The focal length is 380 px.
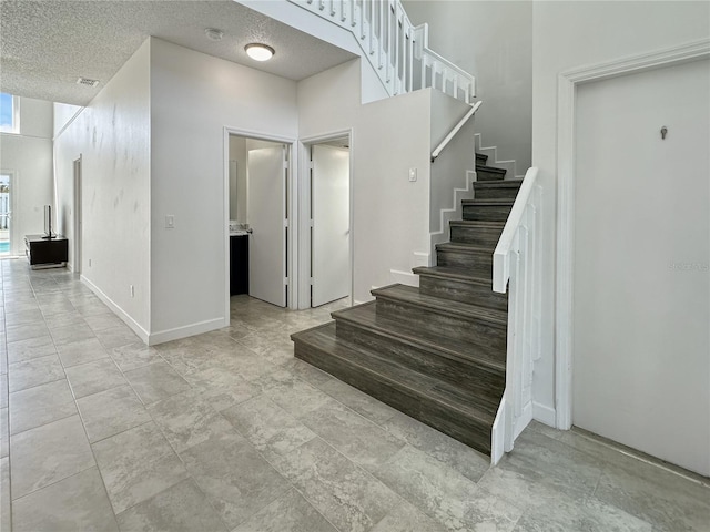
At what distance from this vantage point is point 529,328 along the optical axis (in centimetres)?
212

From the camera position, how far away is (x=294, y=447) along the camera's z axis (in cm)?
203

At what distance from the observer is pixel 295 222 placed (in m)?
4.59

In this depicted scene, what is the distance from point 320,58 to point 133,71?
6.03ft

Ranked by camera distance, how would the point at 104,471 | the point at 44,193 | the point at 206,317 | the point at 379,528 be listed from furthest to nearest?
1. the point at 44,193
2. the point at 206,317
3. the point at 104,471
4. the point at 379,528

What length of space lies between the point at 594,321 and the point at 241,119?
3669 mm

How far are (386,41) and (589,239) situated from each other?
321 cm

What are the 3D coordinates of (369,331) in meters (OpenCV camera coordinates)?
(0.11, 0.51, 2.88)

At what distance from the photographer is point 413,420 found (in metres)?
2.28

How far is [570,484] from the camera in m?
1.76

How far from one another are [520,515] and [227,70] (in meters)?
4.27

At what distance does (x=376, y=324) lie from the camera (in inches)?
115

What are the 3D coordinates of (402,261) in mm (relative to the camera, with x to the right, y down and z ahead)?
(451, -48, 3604)

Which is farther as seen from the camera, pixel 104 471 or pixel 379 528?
pixel 104 471

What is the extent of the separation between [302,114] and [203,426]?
11.6 feet

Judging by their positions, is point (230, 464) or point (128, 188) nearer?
point (230, 464)

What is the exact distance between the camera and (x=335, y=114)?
13.4 ft

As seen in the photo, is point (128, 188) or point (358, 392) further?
point (128, 188)

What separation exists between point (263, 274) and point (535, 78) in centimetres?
391

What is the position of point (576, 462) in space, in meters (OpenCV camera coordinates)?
(1.13, 1.00, 1.92)

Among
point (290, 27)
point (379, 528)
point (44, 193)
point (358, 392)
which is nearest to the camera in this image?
point (379, 528)

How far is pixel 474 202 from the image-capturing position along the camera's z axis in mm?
3635

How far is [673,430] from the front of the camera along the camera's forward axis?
1.92 metres
